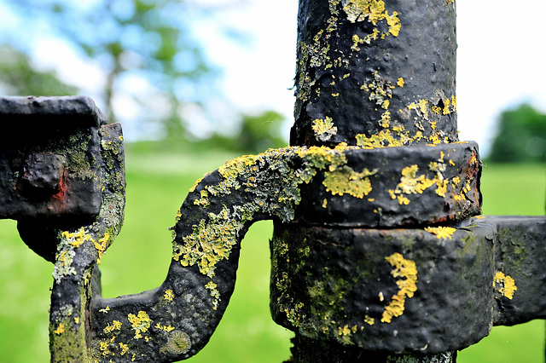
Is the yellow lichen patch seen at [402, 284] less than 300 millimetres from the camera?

yes

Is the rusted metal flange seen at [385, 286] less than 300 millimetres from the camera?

yes

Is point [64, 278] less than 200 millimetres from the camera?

yes

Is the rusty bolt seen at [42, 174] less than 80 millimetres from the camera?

no

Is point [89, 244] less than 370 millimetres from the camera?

yes

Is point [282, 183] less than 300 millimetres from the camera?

yes

